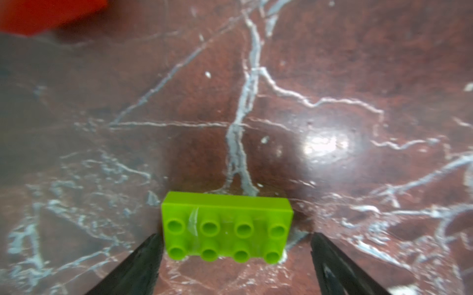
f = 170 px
**Robot: what's my move to the lime green lego brick seen at (212, 225) in my own frame, on all axes? A rough figure will do.**
Travel 1 cm to the left, 2 cm up and 1 cm back.

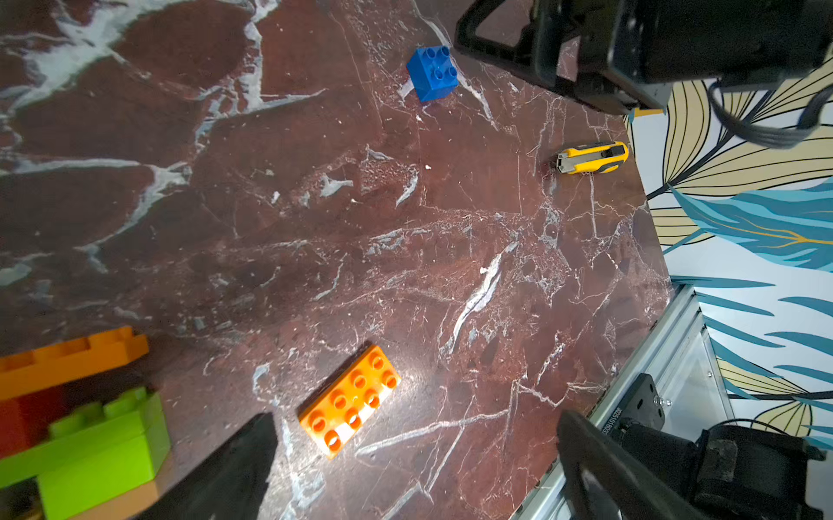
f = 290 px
**Robot: what's my move to the small blue brick seen at (432, 71) in my own frame, on all axes? A rough figure will do.**
Travel 1 cm to the right, 11 cm up and 22 cm forward.

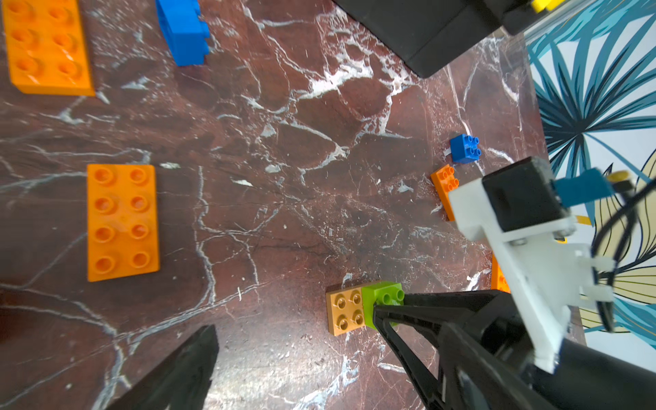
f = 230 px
**Robot: what's my move to the orange oblong brick seen at (121, 204) in my own frame, on all axes? A rough figure will do.**
Travel 12 cm to the left, 3 cm up and 6 cm forward.

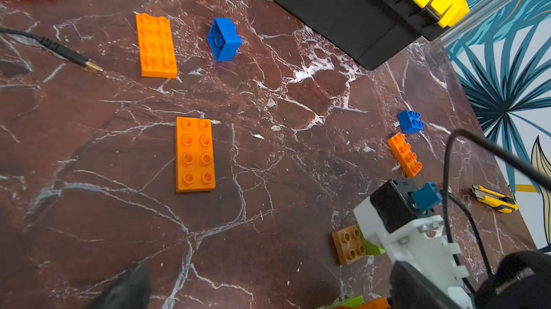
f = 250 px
**Robot: what's my move to the small blue brick seen at (224, 39) in my own frame, on all axes? A rough figure will do.**
Travel 5 cm to the left, 5 cm up and 22 cm forward.

